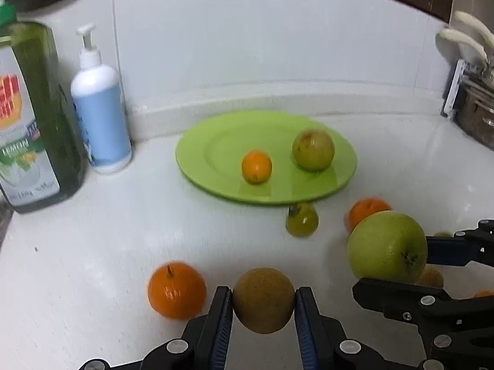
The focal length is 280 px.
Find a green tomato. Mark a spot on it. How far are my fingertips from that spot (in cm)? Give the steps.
Where the fingertips would meet: pixel (262, 296), depth ≈ 13.1 cm
Green tomato: pixel (302, 219), depth ≈ 23.6 cm
Forward = object depth - fingertip depth = 23.6 - 13.1 = 10.5 cm
Right of the fingertips ≈ 3.4 cm
Down from the fingertips ≈ -3.8 cm
Straight-line distance = √(forward² + right² + down²) = √(10.5² + 3.4² + (-3.8)²) = 11.7 cm
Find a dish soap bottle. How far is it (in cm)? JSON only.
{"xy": [96, 86], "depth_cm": 23.3}
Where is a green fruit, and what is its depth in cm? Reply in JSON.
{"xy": [386, 246], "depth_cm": 13.7}
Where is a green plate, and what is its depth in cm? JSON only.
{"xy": [209, 154], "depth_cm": 33.3}
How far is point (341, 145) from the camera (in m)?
0.346
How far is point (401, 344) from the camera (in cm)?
17.5
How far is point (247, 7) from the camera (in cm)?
30.8
